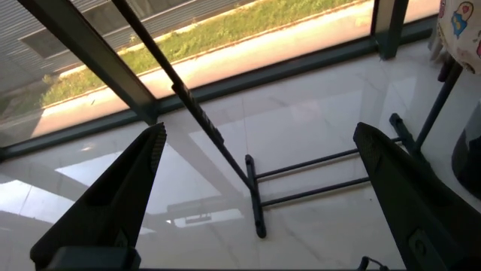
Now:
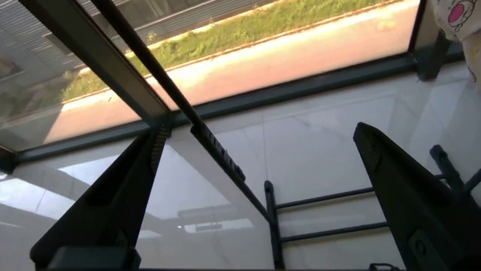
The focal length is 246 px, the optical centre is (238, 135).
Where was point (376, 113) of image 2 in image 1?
[344, 90]
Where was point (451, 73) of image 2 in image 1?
[406, 52]
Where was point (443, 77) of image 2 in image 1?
[401, 57]
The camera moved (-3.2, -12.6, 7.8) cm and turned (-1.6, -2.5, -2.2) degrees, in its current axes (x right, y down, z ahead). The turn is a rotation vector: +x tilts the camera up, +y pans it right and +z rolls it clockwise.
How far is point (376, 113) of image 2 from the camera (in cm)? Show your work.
Same point in image 1: (344, 90)
Lens distortion: small
With the camera's turn undone = (344, 90) rotated by (1.6, 2.5, 2.2) degrees = (359, 86)
Shift in y = 86 - 113 = -27 px
Pixels from centre = 86 - 135 = -49 px
Depth = (focal length * move down - pixels from centre * move ahead) / shift = (246 * (-12.6) - (-49) * 7.8) / (-27) = (-3099.6 - (-382.2)) / (-27) = -2717.4 / (-27) = 100.6 cm
